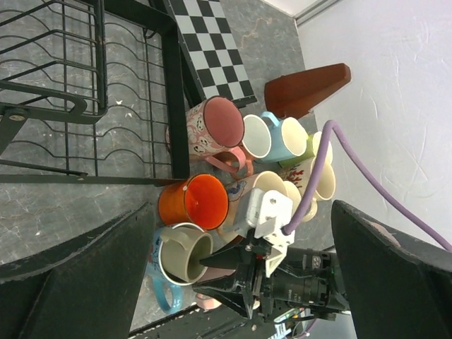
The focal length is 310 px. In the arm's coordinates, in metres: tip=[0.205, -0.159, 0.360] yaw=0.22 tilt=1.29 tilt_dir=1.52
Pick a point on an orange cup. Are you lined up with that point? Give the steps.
Orange cup: at (193, 199)
Where the gripper would land, going straight down: (60, 243)
Error right in the image ~ 0.179 m
Error up in the image ~ 0.078 m
Image right, in the arm's axes = (cos(yaw), sin(yaw)) = (cos(0.22), sin(0.22)) = (0.976, 0.218)
Image up, in the arm's axes = (-sin(yaw), cos(yaw)) = (-0.218, 0.976)
Move = error right * image right + error up * image up = 0.179 * (0.976, 0.218) + 0.078 * (-0.218, 0.976) = (0.158, 0.115) m
Goal = tip + move = (0.205, -0.159) + (0.158, 0.115) = (0.363, -0.044) m
Length of the move = sqrt(0.158**2 + 0.115**2) = 0.195 m
Lined up (within 0.02 m)? 0.195 >= 0.02, so no
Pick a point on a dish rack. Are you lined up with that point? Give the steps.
Dish rack: at (25, 42)
Where the gripper would land, going straight down: (60, 243)
Error right in the image ~ -0.085 m
Error up in the image ~ 0.249 m
Image right, in the arm's axes = (cos(yaw), sin(yaw)) = (cos(0.22), sin(0.22)) = (0.976, 0.218)
Image up, in the arm's axes = (-sin(yaw), cos(yaw)) = (-0.218, 0.976)
Move = error right * image right + error up * image up = -0.085 * (0.976, 0.218) + 0.249 * (-0.218, 0.976) = (-0.137, 0.224) m
Goal = tip + move = (0.205, -0.159) + (-0.137, 0.224) = (0.068, 0.065) m
Length of the move = sqrt((-0.137)**2 + 0.224**2) = 0.263 m
Lined up (within 0.02 m)? 0.263 >= 0.02, so no
